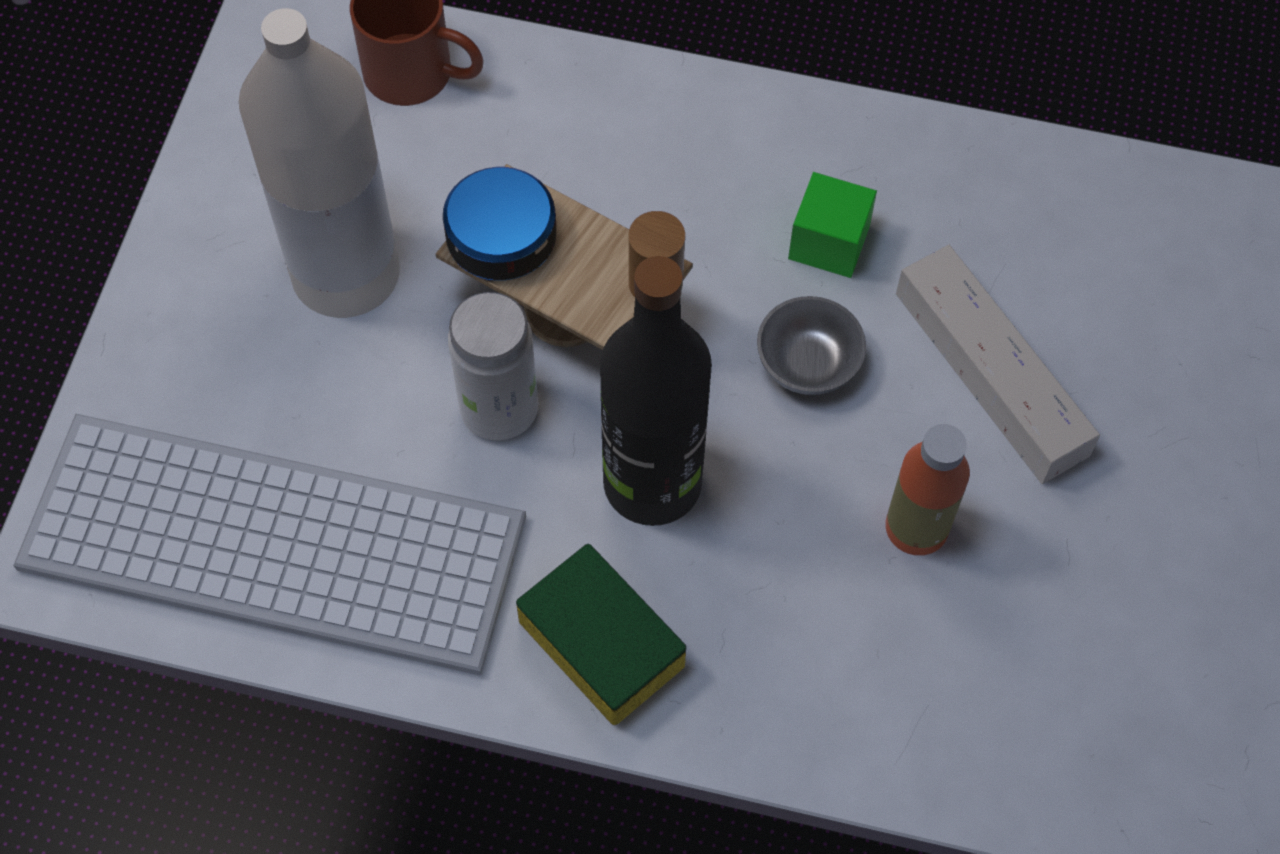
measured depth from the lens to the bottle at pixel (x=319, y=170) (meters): 1.35
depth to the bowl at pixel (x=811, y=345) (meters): 1.52
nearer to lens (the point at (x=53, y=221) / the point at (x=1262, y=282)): point at (x=1262, y=282)
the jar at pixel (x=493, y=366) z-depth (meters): 1.38
